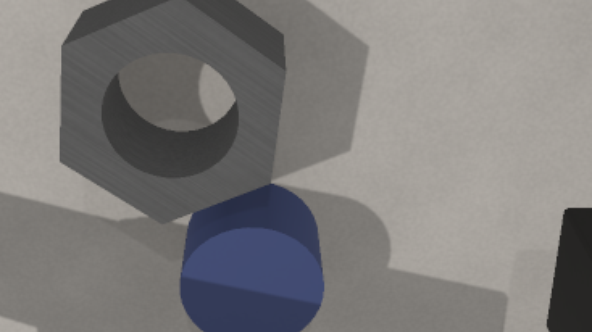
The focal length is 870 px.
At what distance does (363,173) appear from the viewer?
15.2 cm

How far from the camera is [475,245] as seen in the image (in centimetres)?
16.0

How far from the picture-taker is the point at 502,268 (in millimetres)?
163

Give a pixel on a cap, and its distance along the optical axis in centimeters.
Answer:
(252, 268), 14.2 centimeters

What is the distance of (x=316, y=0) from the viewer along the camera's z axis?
138 mm

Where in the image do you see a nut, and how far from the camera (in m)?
(154, 152), 0.138 m

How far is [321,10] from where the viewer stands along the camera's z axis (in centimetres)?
13.9

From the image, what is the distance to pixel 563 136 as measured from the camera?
15.1cm

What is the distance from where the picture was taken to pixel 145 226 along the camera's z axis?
0.156m
